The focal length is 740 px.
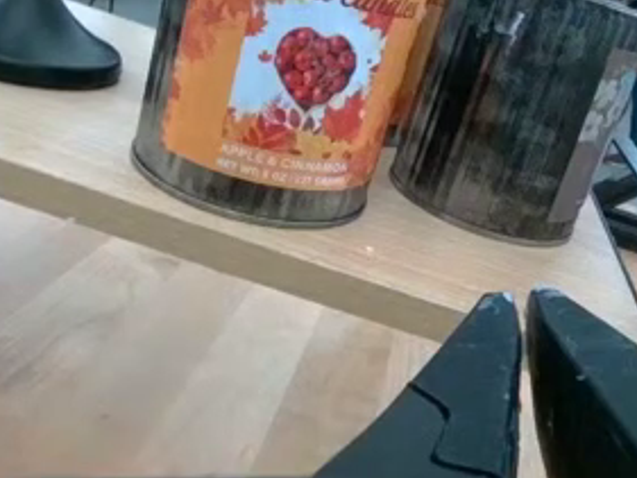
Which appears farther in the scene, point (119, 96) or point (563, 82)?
point (119, 96)

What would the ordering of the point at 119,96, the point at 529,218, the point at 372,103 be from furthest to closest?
1. the point at 119,96
2. the point at 529,218
3. the point at 372,103

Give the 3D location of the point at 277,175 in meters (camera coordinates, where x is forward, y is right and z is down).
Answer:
(0.211, -0.011, -0.018)

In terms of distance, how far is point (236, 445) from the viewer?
356 millimetres

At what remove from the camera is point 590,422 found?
71mm

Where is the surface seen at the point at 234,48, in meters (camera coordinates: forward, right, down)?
(0.198, -0.021, -0.051)

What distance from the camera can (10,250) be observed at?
454mm

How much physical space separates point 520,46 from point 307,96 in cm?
7.8

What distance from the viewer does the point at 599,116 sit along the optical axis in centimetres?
24.2

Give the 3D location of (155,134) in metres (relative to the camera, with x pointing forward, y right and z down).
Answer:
(0.221, -0.046, -0.030)

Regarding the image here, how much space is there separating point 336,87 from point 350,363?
25.9 centimetres

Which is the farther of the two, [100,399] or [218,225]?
[100,399]

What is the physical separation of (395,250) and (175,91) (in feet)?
0.258

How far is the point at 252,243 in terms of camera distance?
20.7 centimetres

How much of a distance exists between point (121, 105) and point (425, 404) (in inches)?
9.06

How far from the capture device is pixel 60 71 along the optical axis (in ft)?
0.893

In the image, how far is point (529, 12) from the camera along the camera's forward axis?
0.226 metres

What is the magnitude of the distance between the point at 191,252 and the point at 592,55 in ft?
0.462

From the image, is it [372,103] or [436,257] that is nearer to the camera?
[372,103]

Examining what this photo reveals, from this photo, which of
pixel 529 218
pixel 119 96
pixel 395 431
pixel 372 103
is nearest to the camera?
pixel 395 431

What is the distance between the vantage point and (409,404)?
2.81 inches

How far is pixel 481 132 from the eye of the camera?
0.245 m

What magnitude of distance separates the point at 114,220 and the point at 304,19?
0.076 m
